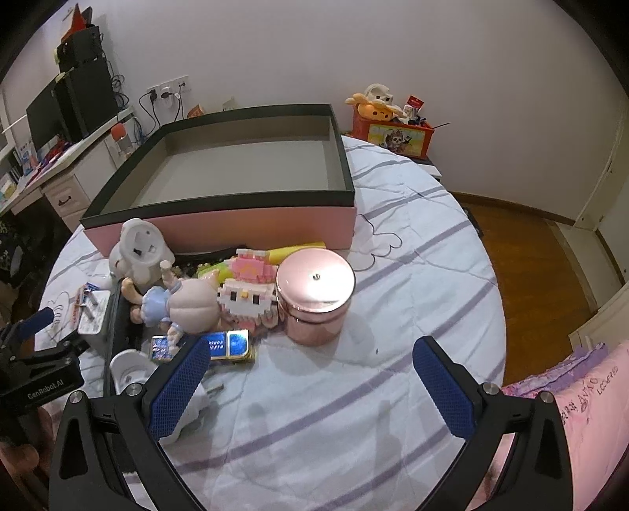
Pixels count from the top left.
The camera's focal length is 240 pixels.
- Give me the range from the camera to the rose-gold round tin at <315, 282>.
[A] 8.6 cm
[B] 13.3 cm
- B
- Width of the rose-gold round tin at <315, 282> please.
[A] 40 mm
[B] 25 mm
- A
